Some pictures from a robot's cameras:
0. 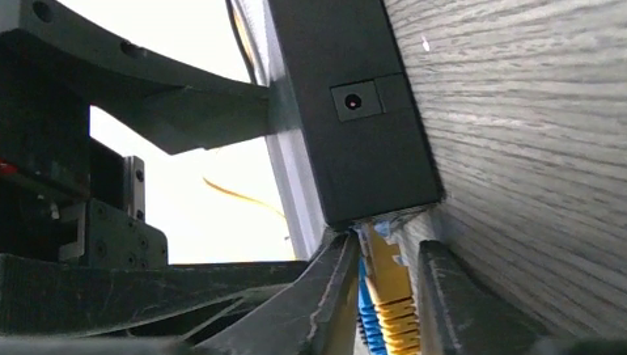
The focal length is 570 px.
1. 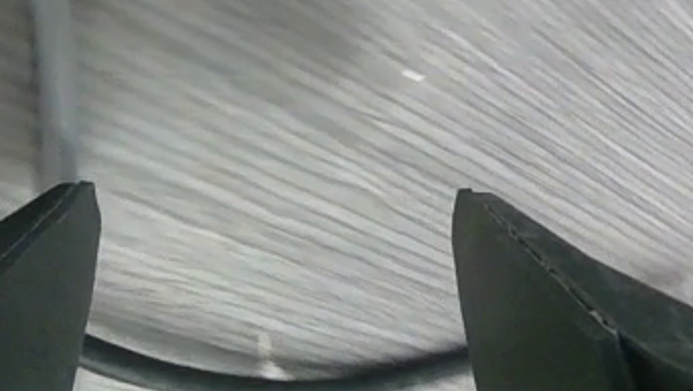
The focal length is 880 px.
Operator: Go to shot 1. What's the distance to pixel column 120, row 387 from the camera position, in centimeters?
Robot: 19.5 centimetres
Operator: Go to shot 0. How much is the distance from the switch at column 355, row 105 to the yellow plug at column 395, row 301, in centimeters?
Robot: 5.1 centimetres
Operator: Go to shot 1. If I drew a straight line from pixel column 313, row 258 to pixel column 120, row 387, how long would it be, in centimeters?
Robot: 5.1 centimetres
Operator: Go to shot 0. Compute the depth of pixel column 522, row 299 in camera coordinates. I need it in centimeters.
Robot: 10.4 centimetres
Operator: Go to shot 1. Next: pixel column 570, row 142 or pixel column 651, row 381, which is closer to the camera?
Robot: pixel column 651, row 381
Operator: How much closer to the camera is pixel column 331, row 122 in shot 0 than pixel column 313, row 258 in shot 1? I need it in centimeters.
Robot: 5.7 centimetres
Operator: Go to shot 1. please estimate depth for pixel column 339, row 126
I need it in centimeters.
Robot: 17.5 centimetres
